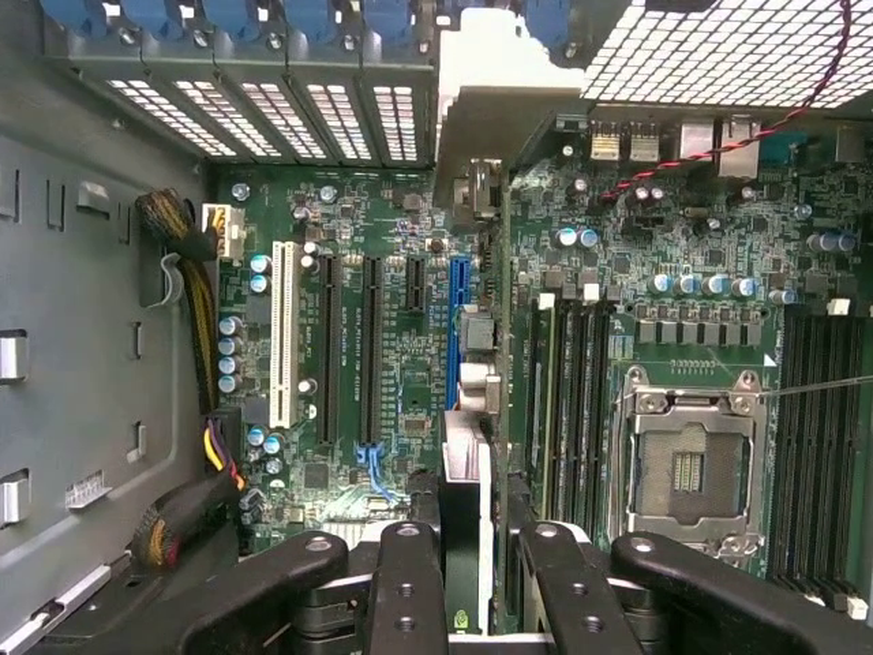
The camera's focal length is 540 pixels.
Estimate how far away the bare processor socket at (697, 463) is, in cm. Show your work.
True size ≈ 6.8 cm
Opposite edges: (627, 461), (762, 466)
Apparent size = √((762 − 627)² + (466 − 461)²) = 135 px
Distance from the camera = focal length × true size / apparent size = 540 × 6.8 / 135 = 27.2 cm
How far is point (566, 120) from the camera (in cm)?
22.8
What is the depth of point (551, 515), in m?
0.258
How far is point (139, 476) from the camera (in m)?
0.204
